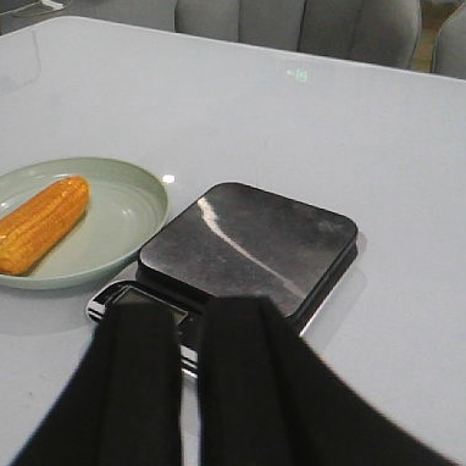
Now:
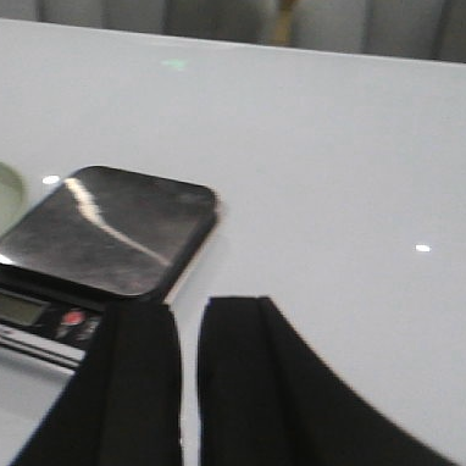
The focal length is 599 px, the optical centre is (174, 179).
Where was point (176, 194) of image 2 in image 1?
[314, 220]
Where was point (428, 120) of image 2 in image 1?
out of view
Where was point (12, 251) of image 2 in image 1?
[157, 258]
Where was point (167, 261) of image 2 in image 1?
[304, 289]
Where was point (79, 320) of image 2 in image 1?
hidden
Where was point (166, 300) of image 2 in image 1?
[300, 323]
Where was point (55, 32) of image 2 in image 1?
[193, 44]
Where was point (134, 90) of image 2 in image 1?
[269, 108]
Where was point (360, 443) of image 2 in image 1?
on the gripper
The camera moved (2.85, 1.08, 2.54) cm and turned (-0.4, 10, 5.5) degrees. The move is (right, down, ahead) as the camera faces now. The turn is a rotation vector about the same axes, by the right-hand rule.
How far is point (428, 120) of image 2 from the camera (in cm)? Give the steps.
Same point in image 1: out of view, so can't triangulate
Depth ≈ 67.1 cm
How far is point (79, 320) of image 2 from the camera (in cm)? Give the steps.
Same point in image 1: hidden, so can't triangulate
Depth ≈ 39.5 cm
